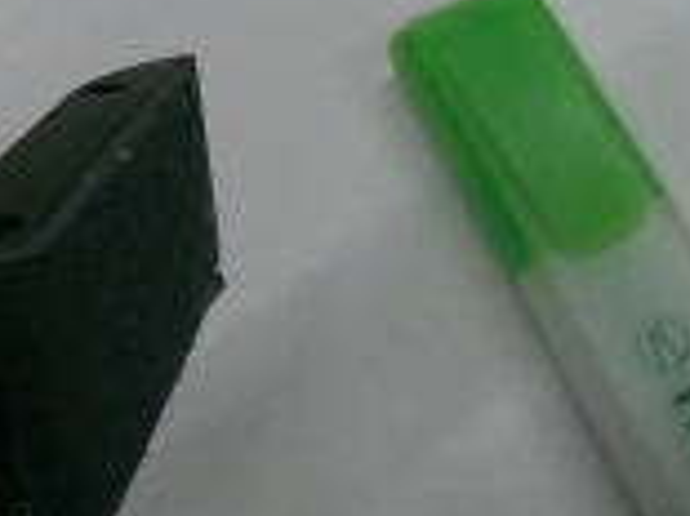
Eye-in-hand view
Of the spot at pixel [474, 318] and the spot at pixel [104, 251], nearest the camera position is the spot at pixel [104, 251].
Comparing the spot at pixel [625, 495] with the spot at pixel [211, 64], the nearer to the camera is the spot at pixel [625, 495].
The spot at pixel [483, 149] has a depth from the camera of 129 mm.
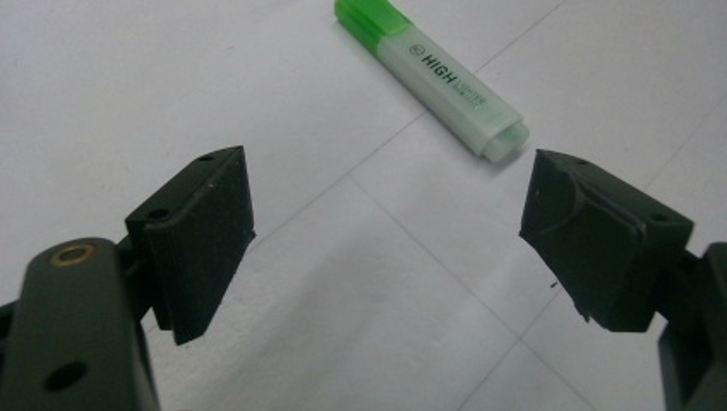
Of the spot at pixel [499, 220] and the spot at pixel [234, 384], nearest the camera position is the spot at pixel [234, 384].
Comparing the spot at pixel [42, 88] with the spot at pixel [390, 348], the nearer to the camera is the spot at pixel [390, 348].
The spot at pixel [611, 144] has a depth from the camera of 167 mm.
